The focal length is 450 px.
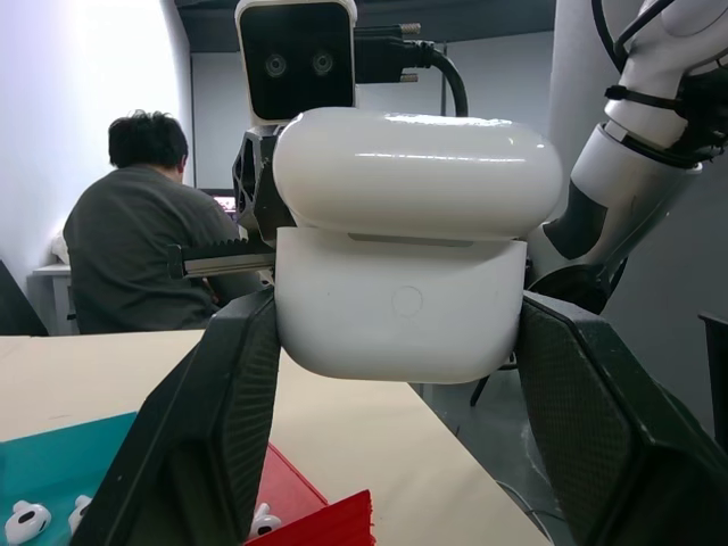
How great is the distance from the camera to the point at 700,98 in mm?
240

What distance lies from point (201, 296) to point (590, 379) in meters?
1.021

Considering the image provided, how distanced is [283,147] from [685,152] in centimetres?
28.1

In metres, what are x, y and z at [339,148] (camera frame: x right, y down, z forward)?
(-0.003, -0.021, 0.074)

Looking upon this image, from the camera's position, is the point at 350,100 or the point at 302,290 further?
the point at 350,100

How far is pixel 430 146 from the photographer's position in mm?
74

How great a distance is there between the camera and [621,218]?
0.961ft

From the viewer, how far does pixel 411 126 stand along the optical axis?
0.077 meters

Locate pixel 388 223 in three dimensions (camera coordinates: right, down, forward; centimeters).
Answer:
(0.5, -0.9, 7.9)

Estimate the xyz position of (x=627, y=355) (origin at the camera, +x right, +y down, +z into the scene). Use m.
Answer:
(0.041, 0.012, 0.067)

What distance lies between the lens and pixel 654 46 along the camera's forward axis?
247 mm

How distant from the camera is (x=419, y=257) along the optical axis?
0.279 ft

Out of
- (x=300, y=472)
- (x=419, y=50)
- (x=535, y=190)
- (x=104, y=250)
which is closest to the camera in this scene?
(x=535, y=190)

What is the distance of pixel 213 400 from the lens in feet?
0.203

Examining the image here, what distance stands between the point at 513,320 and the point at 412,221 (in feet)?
0.098

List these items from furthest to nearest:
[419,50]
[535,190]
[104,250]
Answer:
[104,250]
[419,50]
[535,190]

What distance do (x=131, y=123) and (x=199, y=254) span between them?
104.9 centimetres

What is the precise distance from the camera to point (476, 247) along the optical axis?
0.084 meters

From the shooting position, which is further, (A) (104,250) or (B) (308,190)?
(A) (104,250)

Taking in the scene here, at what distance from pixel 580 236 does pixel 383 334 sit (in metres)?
0.272

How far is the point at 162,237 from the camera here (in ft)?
3.249

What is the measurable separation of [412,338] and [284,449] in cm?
28.2

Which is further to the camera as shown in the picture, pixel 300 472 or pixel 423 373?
pixel 300 472
